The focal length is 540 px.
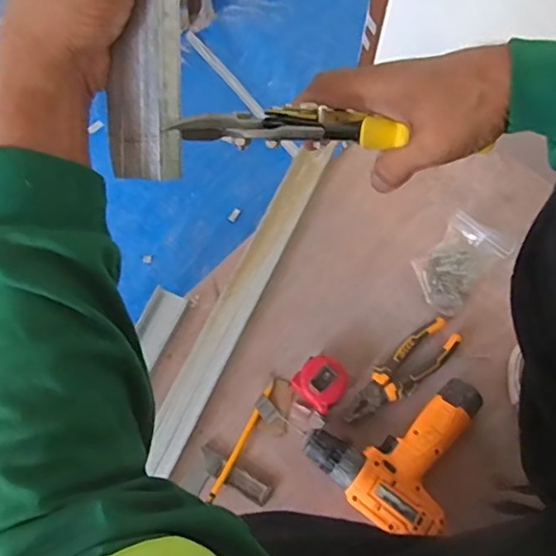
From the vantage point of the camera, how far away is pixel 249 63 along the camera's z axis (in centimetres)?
187.2

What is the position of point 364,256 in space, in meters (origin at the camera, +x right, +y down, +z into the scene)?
(0.129, -0.032, 0.795)

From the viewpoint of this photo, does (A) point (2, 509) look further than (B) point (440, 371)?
No

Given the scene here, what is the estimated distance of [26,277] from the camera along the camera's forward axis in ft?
0.865

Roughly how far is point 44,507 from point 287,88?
1.761 meters

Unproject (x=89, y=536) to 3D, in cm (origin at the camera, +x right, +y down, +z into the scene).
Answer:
(-8.4, 11.5, 24.0)

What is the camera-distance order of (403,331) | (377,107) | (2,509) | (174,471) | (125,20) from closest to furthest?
1. (2,509)
2. (125,20)
3. (377,107)
4. (174,471)
5. (403,331)

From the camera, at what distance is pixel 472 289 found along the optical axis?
0.756m

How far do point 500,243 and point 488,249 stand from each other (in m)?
0.017

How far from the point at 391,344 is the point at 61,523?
1.827 feet

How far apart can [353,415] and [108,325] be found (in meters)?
0.463

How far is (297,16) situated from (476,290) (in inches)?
61.67

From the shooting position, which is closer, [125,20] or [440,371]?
[125,20]

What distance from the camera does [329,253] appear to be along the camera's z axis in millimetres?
798

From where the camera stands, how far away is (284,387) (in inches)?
28.21

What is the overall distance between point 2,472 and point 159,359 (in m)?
0.483

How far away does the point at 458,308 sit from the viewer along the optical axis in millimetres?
752

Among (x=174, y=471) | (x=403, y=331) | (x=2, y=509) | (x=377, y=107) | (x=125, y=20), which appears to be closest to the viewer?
(x=2, y=509)

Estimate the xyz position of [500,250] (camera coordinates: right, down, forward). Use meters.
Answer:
(0.317, -0.039, 0.761)

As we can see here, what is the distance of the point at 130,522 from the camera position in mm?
252

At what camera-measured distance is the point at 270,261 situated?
786 mm

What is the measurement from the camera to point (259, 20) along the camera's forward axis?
194.2 cm
